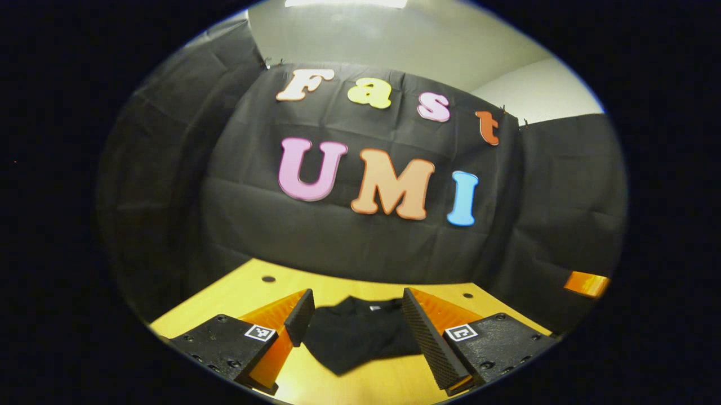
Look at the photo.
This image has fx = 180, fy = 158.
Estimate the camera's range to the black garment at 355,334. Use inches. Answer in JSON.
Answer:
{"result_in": 11.9}
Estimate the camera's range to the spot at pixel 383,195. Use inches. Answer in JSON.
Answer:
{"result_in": 28.4}
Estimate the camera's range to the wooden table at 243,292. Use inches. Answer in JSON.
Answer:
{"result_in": 15.0}
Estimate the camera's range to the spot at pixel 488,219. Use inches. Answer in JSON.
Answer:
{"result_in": 30.3}
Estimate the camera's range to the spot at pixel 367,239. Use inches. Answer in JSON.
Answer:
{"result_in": 28.4}
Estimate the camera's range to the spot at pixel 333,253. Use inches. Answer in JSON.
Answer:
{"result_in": 27.8}
